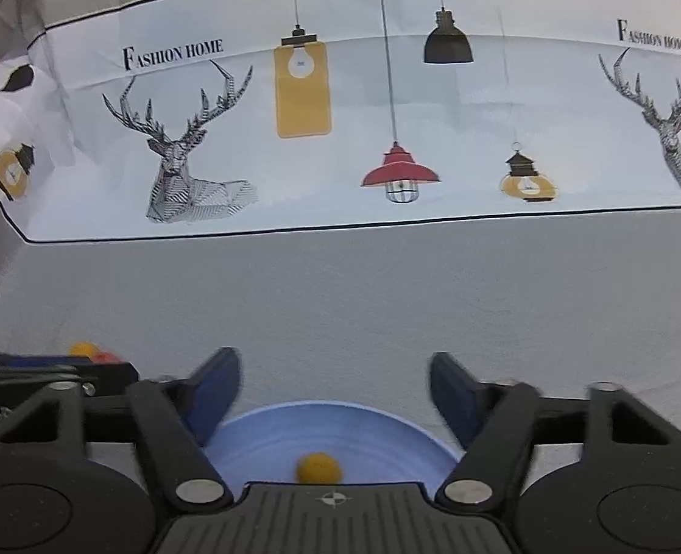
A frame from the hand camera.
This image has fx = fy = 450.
Input: Estimate depth: the point at <677, 10>. In centimeters, please.
Output: 41.1
Input: Find the distance between the blue plate seen at <339, 423> and the camera. In centimeters, please.
Output: 26.8
Input: camera to the point at <671, 133> distance pls
In centimeters, please.
Output: 45.4
Input: Does the point at <652, 278> appear closer to the camera than the small yellow fruit seen at <317, 467> in this picture? Write 1 for yes and 0 for no.
Output: 0
Input: Quick sanity check: the point at <146, 15> more than 30 cm out from the camera? Write 1 for yes and 0 for no.
Output: 1
